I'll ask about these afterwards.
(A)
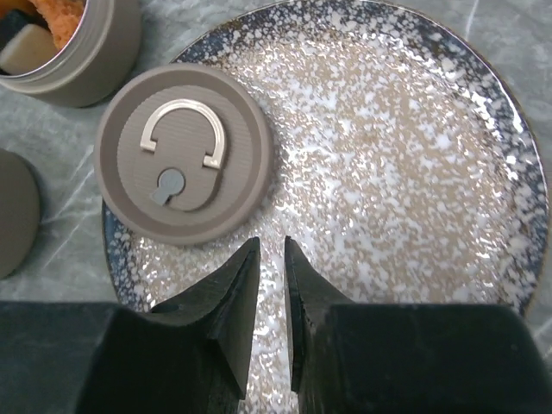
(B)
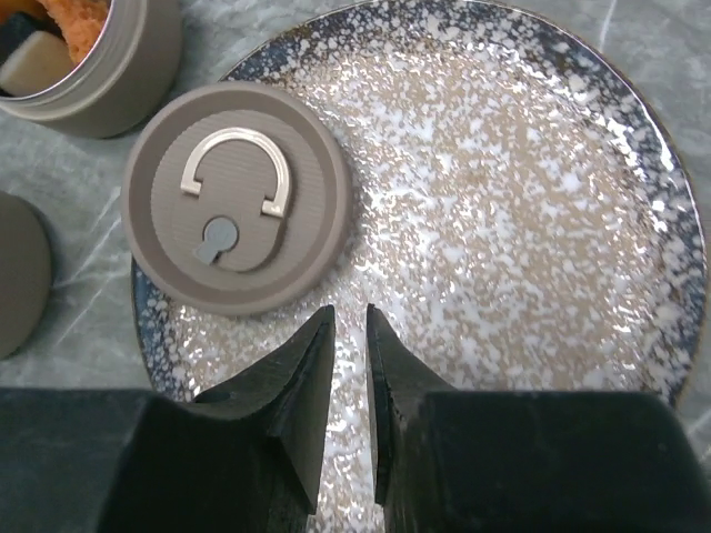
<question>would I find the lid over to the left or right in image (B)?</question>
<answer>Left.</answer>
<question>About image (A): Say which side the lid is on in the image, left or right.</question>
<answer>Left.</answer>
